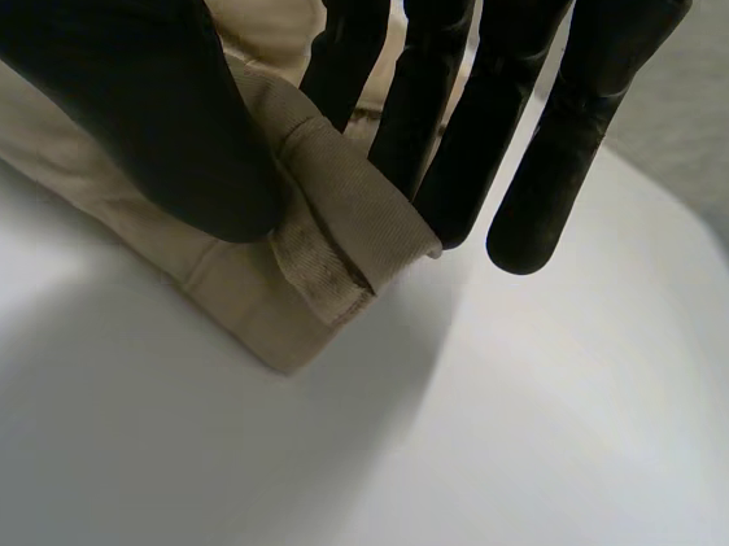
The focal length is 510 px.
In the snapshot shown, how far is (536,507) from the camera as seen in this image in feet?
0.623

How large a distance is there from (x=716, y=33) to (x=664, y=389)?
483 millimetres

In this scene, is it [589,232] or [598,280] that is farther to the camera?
[589,232]

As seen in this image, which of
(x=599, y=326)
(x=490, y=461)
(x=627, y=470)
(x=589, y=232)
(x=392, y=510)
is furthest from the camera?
(x=589, y=232)

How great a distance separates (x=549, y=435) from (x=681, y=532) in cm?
8.0

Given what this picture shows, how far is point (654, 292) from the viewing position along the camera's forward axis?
34.3 cm

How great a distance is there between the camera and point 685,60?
57.3 cm

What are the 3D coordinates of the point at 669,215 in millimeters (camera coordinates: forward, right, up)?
(538, 325, 61)

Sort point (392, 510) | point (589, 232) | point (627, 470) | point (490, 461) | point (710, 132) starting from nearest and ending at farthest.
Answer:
point (392, 510) → point (490, 461) → point (627, 470) → point (589, 232) → point (710, 132)

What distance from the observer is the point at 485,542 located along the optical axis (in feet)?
0.561

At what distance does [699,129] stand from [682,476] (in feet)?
1.670

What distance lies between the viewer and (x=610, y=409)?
0.244 metres

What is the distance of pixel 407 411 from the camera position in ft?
0.594

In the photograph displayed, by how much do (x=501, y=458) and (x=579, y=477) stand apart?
43 mm

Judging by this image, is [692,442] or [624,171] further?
[624,171]

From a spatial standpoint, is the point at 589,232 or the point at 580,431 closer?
the point at 580,431

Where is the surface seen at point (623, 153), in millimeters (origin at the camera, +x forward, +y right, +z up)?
(642, 329, 152)

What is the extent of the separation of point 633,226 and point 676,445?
23.9 cm

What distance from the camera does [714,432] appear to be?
0.282 metres

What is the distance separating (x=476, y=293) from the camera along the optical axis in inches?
9.42

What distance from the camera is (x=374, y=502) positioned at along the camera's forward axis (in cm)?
15.7

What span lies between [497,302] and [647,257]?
23.2 cm

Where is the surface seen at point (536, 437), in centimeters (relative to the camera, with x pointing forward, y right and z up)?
(20.8, 7.0, -6.7)
